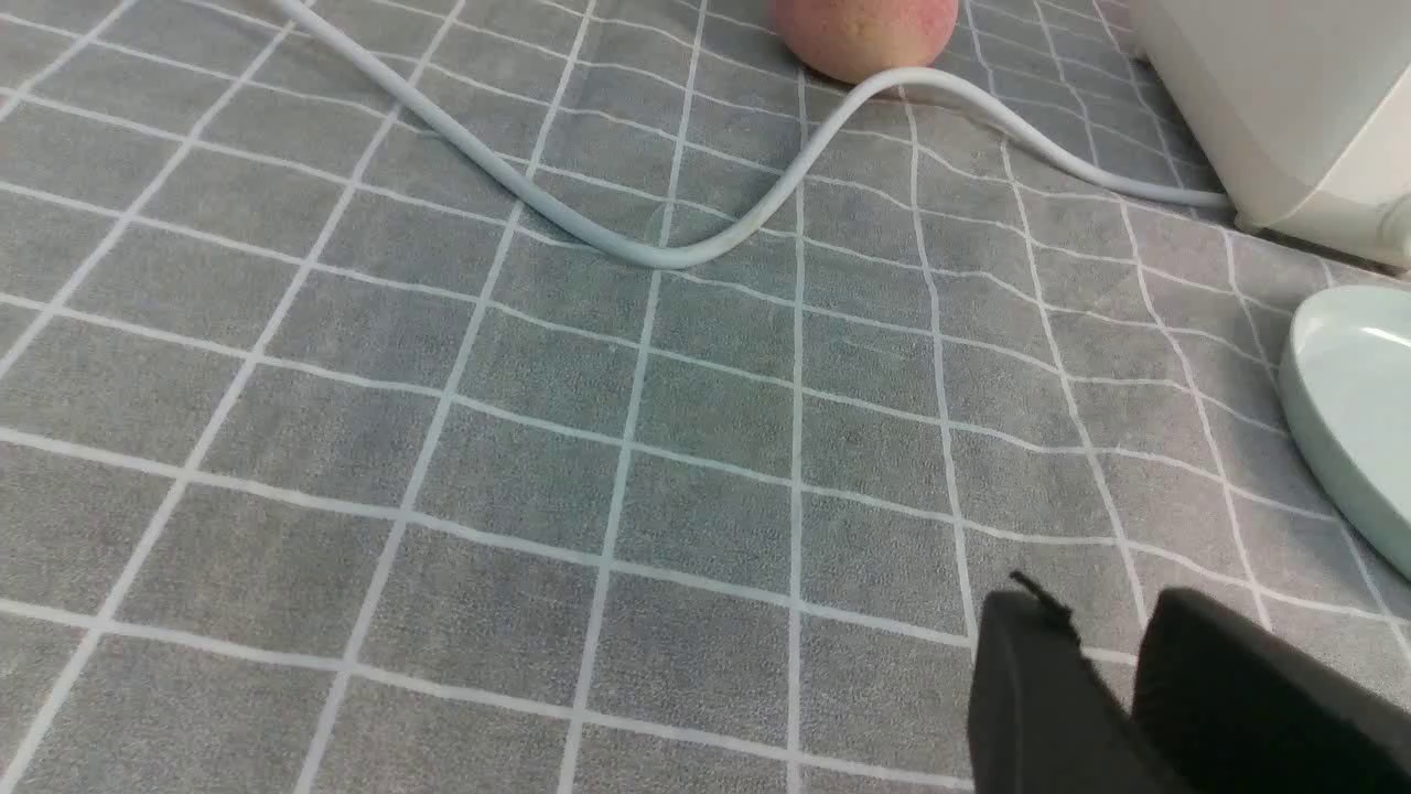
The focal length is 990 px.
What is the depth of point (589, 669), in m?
0.20
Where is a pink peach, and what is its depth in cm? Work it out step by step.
Position in the image: (854, 36)
Edges: (784, 41), (947, 41)
Span in pixels = 947 - 784 = 163 px
True span ~ 6.5 cm
Distance from the camera = focal length * true span / span in pixels = 990 * 6.5 / 163 = 39.5 cm
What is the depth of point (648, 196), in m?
0.32
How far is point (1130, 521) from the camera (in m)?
0.29
